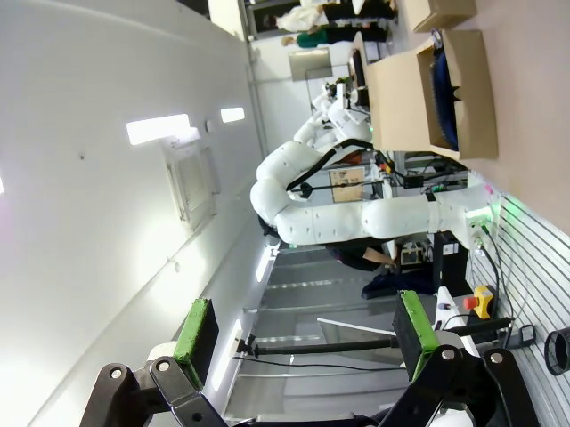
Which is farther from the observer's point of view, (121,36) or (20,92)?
(121,36)

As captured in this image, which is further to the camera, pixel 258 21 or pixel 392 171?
pixel 258 21

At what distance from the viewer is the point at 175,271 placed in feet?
8.410

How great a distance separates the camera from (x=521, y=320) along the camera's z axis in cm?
64.2

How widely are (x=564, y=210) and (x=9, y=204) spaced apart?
1871 millimetres

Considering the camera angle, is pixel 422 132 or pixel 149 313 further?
pixel 149 313

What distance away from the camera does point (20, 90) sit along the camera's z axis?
1.172m

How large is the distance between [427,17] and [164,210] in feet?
7.925

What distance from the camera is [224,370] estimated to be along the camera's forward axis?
9.807 ft

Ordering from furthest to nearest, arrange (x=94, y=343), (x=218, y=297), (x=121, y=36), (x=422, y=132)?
(x=218, y=297)
(x=121, y=36)
(x=94, y=343)
(x=422, y=132)

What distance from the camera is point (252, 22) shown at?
548.5 cm

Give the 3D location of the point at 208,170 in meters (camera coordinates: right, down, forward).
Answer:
(-0.814, -0.537, 3.401)

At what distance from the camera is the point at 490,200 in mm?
792

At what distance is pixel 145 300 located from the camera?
6.985ft

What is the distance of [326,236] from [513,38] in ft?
2.258

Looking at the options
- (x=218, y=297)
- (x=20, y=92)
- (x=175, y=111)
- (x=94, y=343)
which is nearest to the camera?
(x=20, y=92)

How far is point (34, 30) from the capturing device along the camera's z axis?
119.9 cm

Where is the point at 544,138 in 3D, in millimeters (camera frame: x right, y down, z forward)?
(369, -116, 344)

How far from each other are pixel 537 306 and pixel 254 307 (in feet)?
12.335

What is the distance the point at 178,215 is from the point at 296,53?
175.64 inches

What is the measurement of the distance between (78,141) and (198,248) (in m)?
1.589

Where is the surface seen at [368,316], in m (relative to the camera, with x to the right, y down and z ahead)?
(1.054, 1.210, 3.879)

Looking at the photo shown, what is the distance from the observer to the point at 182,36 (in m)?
3.016
